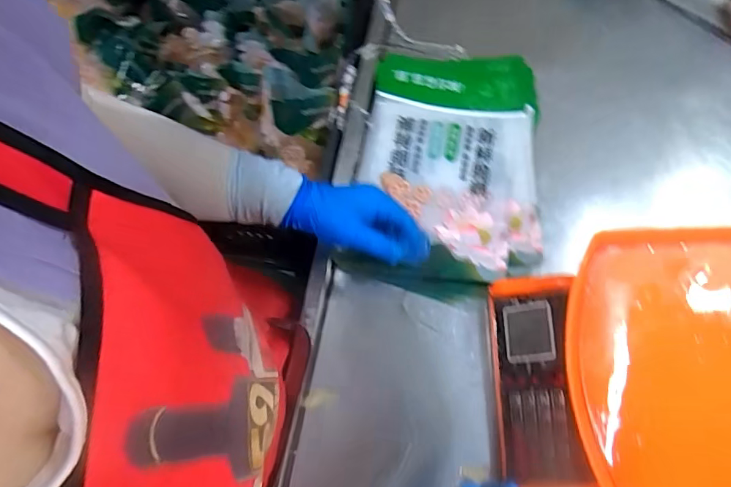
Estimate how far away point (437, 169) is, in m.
0.58
